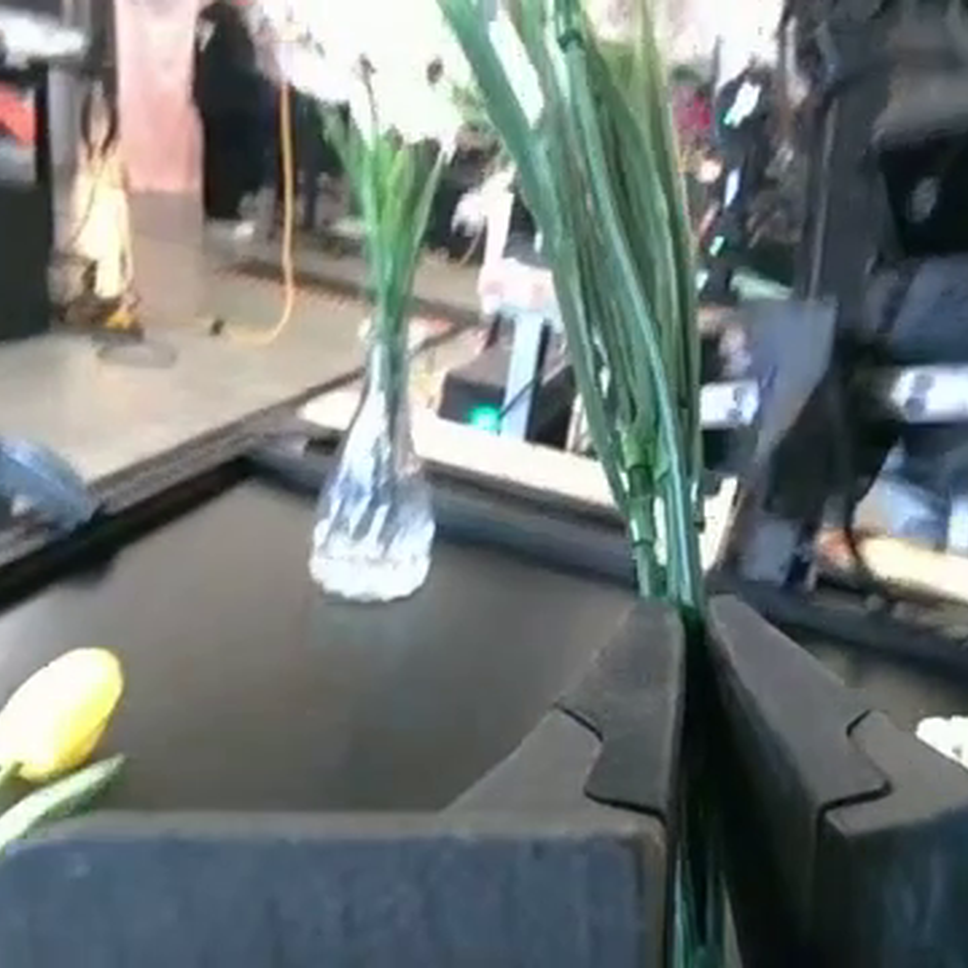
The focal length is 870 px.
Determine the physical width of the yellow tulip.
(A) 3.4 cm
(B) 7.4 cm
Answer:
A
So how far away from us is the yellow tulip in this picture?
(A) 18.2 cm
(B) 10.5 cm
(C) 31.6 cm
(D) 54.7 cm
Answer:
C
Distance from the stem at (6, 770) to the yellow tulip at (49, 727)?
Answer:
1.9 cm
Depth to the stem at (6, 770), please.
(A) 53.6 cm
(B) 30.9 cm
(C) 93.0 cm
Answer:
B
